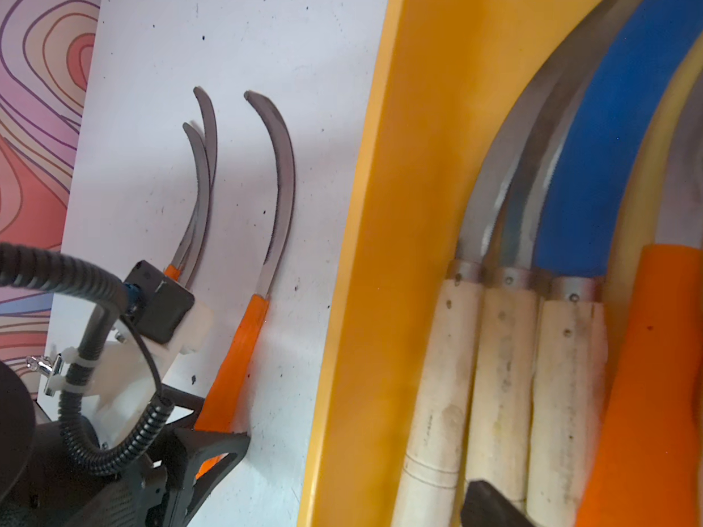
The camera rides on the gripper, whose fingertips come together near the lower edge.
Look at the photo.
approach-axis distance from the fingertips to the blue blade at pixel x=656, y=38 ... 4.3 inches
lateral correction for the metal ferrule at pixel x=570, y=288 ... right
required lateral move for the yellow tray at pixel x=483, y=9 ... right
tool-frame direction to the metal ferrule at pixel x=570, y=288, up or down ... up
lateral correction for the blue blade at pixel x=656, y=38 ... right
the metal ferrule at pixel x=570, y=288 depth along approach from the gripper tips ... 2.7 inches
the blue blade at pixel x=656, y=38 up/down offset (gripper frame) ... 4.0 inches up
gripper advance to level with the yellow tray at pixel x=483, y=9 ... 6.3 inches
